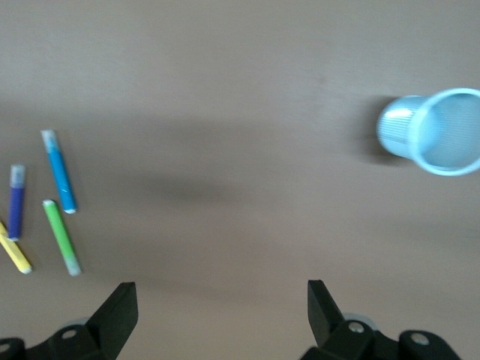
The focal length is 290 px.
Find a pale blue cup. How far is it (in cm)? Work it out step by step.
Position in the image: (397, 127)
Edge pixels: (428, 97), (428, 171)
Apparent size = 171 - 97 = 74 px
Real size ≈ 7.8 cm
Depth = focal length · real size / apparent size = 290 · 7.8 / 74 = 30.6 cm
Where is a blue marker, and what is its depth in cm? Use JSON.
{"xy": [60, 170], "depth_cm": 44.2}
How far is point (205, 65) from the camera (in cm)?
39.5
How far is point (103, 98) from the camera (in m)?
0.421
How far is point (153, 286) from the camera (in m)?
0.485
